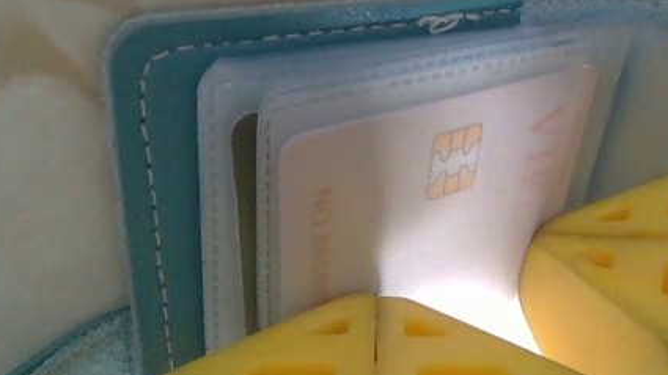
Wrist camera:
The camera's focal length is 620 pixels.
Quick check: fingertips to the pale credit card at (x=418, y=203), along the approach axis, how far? 0.005 meters
